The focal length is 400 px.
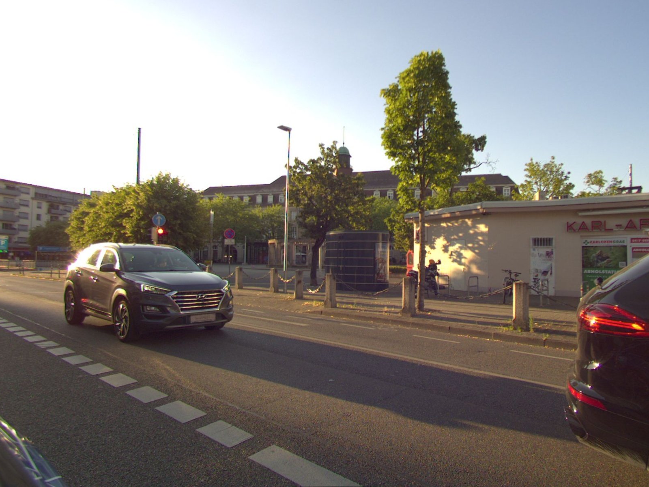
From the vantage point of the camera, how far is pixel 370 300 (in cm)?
1460

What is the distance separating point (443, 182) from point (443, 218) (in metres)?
9.68

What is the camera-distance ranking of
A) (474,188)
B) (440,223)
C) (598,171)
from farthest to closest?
(598,171)
(474,188)
(440,223)

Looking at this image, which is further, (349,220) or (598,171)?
(598,171)

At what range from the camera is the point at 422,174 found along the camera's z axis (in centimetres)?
1055

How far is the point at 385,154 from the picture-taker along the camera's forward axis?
11.0 m

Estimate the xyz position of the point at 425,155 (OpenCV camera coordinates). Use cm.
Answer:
(267, -225, 1056)

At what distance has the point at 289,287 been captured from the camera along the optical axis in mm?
22136

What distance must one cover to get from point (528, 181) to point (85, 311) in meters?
33.2

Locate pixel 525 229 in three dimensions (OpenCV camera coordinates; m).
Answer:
(8.82, -0.62, 17.37)

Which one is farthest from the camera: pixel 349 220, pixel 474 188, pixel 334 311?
pixel 474 188

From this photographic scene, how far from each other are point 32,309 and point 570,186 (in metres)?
35.4

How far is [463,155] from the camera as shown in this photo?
11695 mm

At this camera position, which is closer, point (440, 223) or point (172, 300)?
point (172, 300)

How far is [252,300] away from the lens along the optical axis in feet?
50.9

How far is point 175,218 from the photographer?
103 feet

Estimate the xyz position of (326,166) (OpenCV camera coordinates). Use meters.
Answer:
(0.15, -4.28, 23.22)

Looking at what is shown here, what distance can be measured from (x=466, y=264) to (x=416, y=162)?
9573 millimetres

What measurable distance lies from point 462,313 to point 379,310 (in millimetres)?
2368

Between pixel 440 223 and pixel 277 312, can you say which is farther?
pixel 440 223

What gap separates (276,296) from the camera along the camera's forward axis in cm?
1670

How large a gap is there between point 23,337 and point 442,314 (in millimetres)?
9117

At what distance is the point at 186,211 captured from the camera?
96.4 feet
